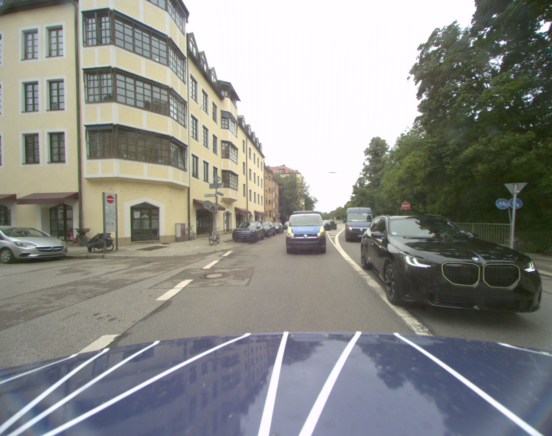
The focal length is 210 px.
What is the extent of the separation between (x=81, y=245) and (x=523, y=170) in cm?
2419

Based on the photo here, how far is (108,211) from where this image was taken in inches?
432

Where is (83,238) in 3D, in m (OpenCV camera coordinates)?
(-11.16, 1.23, 13.10)

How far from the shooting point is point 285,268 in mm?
7829

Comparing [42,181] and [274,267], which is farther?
[42,181]

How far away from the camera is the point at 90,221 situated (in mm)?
13394

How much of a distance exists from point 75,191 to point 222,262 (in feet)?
36.9

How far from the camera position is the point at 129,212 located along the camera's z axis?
13.4 m

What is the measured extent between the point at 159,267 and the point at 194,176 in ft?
37.9

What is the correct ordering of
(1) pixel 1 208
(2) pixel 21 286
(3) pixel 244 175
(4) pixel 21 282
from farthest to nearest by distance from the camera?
1. (3) pixel 244 175
2. (1) pixel 1 208
3. (4) pixel 21 282
4. (2) pixel 21 286

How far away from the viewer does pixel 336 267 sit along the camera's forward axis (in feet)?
25.0

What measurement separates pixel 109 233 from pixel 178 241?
4.58 meters

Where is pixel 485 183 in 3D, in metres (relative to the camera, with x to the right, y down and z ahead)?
(15.81, -2.60, 15.43)

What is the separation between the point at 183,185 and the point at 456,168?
57.9 feet

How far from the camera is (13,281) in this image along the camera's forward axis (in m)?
6.58

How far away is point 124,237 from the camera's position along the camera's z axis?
13193 millimetres

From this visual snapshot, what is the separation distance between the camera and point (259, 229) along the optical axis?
1761cm

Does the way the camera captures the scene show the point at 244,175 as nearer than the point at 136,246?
No

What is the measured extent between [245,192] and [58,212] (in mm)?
19891

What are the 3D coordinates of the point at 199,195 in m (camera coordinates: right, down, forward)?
(-6.42, -1.88, 18.59)

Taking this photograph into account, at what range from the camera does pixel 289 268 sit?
25.5ft

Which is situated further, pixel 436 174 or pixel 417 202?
pixel 417 202

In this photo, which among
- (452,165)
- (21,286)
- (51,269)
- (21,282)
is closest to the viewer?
(21,286)
